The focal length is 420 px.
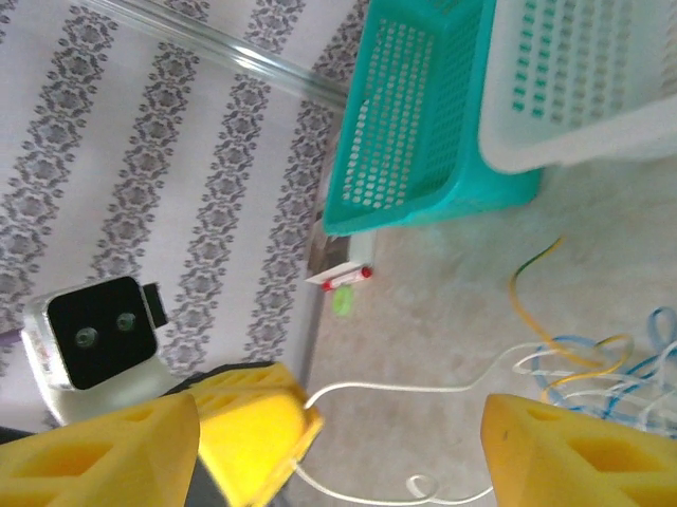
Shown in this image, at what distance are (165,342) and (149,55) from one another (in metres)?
0.49

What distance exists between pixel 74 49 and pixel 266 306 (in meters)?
0.52

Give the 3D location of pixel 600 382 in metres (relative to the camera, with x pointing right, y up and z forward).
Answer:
(0.166, -0.079, 0.262)

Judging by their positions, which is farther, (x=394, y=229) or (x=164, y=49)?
(x=164, y=49)

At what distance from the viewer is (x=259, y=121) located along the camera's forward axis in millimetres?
778

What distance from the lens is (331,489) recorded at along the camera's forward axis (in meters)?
0.54

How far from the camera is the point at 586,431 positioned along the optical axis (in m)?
0.07

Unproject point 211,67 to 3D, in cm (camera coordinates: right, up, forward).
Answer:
(-23.1, 34.5, 74.7)

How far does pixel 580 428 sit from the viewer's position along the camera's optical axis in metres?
0.07

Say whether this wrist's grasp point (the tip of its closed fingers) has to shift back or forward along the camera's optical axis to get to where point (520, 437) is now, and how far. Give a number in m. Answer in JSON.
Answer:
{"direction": "back", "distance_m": 0.017}

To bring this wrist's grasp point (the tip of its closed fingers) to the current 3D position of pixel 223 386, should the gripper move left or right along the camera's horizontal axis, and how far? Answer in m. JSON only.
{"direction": "left", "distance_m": 0.046}

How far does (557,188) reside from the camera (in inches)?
12.94

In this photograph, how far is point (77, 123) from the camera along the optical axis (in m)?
0.66

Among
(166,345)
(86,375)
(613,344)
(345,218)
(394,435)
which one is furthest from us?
(166,345)

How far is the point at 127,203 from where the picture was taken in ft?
2.22

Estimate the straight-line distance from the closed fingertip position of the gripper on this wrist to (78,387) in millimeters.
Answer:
129

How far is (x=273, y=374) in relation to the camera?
16.2 cm

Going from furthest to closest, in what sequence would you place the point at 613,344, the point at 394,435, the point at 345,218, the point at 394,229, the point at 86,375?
the point at 394,229, the point at 345,218, the point at 394,435, the point at 613,344, the point at 86,375

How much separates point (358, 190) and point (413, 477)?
0.32m

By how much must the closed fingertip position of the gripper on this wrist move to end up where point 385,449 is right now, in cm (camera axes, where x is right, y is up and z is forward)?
(5.1, -17.5, 36.0)

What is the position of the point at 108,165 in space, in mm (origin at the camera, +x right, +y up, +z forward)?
(-373, 150, 668)

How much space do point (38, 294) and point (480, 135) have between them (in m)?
0.66

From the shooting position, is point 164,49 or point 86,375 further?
point 164,49

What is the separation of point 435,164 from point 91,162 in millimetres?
536

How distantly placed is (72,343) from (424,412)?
332mm

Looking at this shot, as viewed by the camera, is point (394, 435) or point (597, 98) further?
point (394, 435)

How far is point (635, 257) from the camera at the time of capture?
26.1 centimetres
